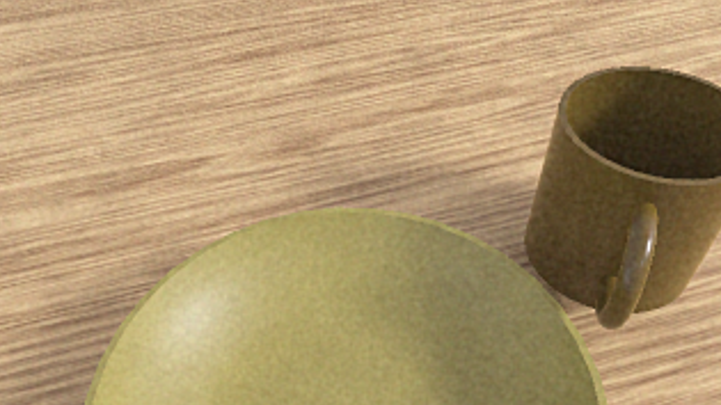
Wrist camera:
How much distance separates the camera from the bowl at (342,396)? Around 25.9 cm
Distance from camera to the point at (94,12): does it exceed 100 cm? No
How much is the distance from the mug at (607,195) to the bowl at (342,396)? Around 13.7 cm
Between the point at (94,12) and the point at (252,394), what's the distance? Around 39.6 cm
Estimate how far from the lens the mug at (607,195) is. Around 25.3 cm
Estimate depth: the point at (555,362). Around 24.1 cm
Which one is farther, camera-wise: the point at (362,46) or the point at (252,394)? The point at (362,46)
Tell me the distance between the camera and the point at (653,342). Around 28.2 cm
